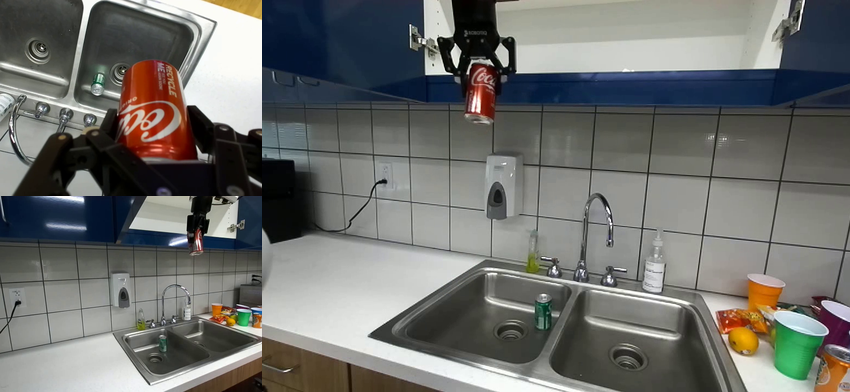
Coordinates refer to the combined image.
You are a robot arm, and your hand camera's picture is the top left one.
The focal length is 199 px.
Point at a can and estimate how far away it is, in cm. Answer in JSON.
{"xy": [151, 109], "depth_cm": 13.7}
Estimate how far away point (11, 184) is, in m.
0.626
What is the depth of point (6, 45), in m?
0.844
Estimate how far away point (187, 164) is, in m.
0.094
